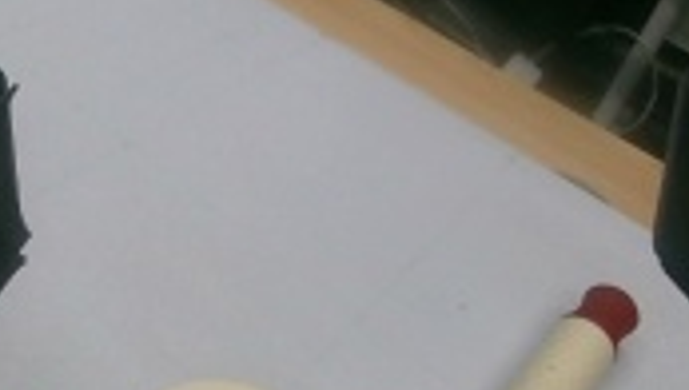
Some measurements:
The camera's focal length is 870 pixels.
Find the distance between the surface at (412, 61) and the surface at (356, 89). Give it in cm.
8.3 cm.
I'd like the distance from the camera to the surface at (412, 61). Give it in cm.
50.7 cm.
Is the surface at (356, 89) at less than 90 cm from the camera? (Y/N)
Y.
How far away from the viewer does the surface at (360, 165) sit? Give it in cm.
39.1 cm.
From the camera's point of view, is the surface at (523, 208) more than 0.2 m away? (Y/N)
Y.
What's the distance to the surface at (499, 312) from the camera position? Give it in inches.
13.7 in.
